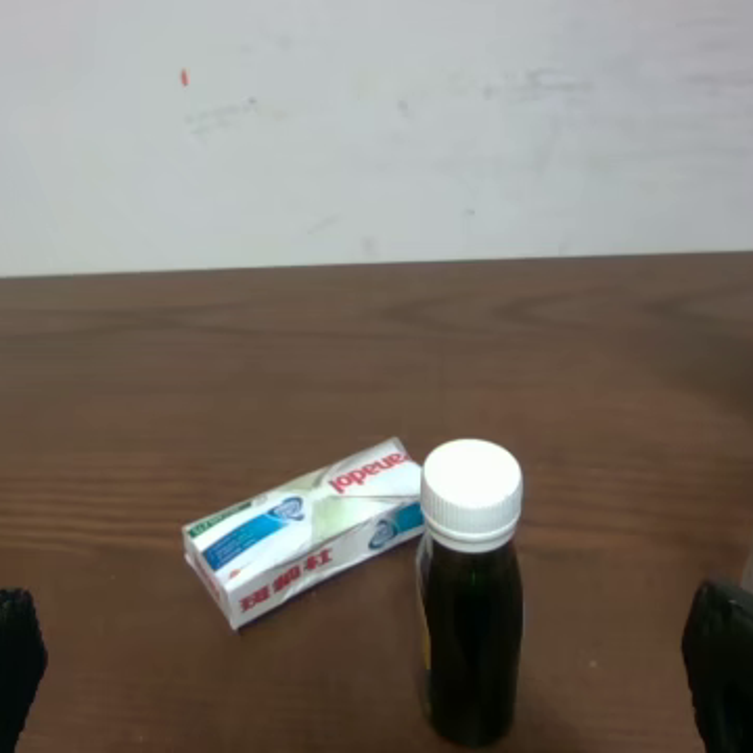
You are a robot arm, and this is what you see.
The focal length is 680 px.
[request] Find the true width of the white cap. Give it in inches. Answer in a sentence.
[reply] The span of the white cap from edge to edge is 1.1 in.
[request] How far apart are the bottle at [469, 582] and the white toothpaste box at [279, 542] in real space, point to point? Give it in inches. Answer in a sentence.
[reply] The white toothpaste box at [279, 542] lies at a distance from the bottle at [469, 582] of about 4.3 in.
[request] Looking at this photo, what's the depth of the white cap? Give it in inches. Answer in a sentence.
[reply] Seen from the camera, the white cap lies at a depth of 7.7 in.
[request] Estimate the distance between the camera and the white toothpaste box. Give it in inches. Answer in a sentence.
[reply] Relative to the camera, the white toothpaste box sits at a depth of 11.4 in.
